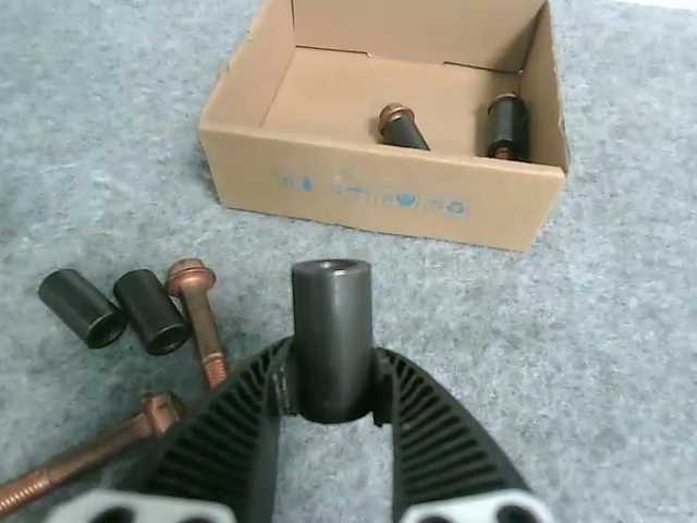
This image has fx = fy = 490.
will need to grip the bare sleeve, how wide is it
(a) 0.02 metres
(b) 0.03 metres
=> (a) 0.02 metres
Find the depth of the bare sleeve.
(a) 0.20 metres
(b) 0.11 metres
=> (b) 0.11 metres
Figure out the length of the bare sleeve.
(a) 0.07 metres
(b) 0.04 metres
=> (b) 0.04 metres
